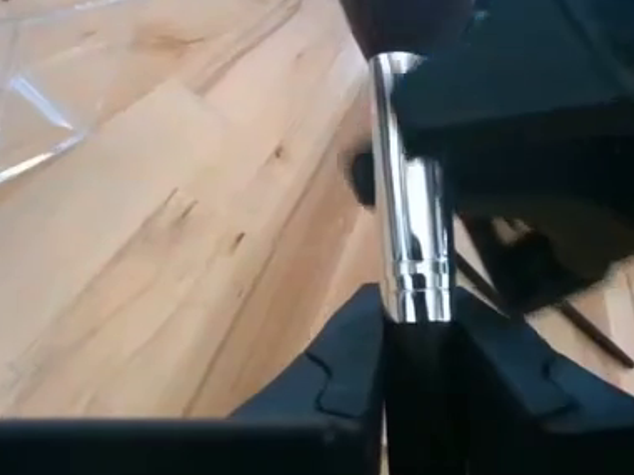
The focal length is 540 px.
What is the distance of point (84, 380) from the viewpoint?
0.191m

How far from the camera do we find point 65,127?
0.250 meters

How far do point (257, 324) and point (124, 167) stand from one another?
0.308ft

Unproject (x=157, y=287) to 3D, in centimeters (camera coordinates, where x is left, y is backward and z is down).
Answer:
(6.4, -22.6, 2.0)

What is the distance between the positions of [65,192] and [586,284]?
200 mm

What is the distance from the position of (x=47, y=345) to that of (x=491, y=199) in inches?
6.09

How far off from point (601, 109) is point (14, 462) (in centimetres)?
8.6

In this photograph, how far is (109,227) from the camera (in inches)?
9.09

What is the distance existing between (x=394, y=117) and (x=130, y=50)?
10.13 inches

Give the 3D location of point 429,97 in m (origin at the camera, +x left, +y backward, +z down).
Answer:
(-0.018, -0.086, -0.023)

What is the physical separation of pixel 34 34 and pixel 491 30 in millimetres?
258

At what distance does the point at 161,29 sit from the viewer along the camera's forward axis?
0.329 meters

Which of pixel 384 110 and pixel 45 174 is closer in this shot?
pixel 384 110

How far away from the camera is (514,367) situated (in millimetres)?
70

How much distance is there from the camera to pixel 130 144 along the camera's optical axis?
0.263 metres

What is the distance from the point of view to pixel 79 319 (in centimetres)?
20.2

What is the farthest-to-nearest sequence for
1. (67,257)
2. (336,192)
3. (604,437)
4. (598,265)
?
1. (336,192)
2. (67,257)
3. (598,265)
4. (604,437)

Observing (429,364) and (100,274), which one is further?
(100,274)

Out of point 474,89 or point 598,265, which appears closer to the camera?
point 474,89

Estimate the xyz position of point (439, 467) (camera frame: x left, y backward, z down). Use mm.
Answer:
(-19, -83, 36)

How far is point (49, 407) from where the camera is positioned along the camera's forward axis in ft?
0.594

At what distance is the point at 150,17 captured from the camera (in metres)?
0.330

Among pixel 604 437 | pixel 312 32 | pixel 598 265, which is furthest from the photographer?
pixel 312 32
